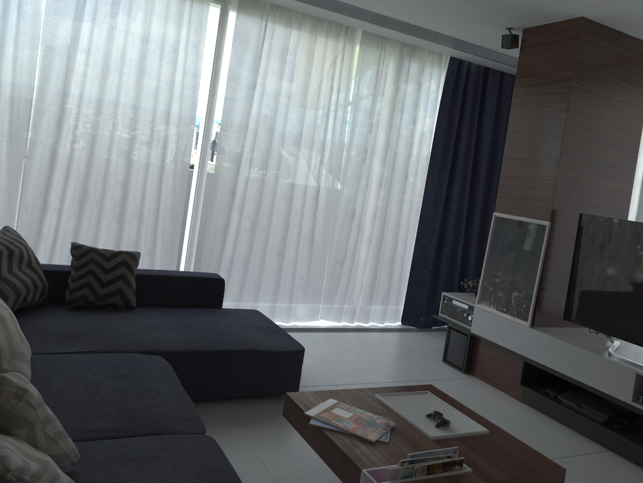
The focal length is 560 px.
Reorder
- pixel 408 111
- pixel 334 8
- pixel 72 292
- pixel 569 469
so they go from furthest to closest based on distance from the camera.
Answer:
pixel 408 111 → pixel 334 8 → pixel 72 292 → pixel 569 469

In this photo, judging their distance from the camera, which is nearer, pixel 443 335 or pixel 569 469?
pixel 569 469

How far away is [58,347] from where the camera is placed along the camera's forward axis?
273 cm

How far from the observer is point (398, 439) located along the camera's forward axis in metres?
2.22

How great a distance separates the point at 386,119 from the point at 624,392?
2.83 meters

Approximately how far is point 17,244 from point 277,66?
233 centimetres

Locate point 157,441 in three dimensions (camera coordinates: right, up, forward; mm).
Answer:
(-565, -683, 2004)

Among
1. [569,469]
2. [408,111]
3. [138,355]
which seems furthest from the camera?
[408,111]

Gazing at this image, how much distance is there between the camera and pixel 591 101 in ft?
12.1

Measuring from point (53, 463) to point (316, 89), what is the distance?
365cm

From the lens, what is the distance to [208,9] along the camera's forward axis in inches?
163

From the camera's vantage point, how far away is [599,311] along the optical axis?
11.5 ft

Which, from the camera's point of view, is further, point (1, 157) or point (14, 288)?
point (1, 157)

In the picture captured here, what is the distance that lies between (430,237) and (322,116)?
62.7 inches

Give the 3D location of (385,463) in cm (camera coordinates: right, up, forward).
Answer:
(22, -76, 202)

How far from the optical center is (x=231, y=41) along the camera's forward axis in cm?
441

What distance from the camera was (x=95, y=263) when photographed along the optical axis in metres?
3.38

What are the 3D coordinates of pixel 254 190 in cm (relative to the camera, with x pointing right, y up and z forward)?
(-54, 41, 451)

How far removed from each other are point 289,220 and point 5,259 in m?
2.20

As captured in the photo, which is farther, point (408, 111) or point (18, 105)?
point (408, 111)

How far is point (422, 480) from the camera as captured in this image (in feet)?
6.38

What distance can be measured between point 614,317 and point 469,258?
2204 millimetres

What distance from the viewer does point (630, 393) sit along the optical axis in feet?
10.2
